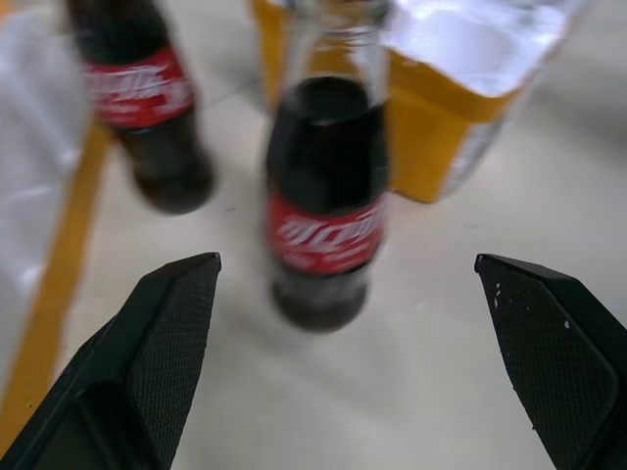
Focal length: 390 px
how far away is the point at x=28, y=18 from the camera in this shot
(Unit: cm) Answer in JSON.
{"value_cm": 22.5}
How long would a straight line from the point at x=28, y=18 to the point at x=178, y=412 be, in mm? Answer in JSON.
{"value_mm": 265}
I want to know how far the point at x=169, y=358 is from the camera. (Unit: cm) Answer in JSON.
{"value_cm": 7.0}
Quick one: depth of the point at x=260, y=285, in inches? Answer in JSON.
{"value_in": 9.1}
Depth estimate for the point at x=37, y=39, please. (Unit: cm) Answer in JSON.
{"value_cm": 22.4}
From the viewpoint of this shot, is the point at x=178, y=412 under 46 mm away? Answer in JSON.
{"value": false}
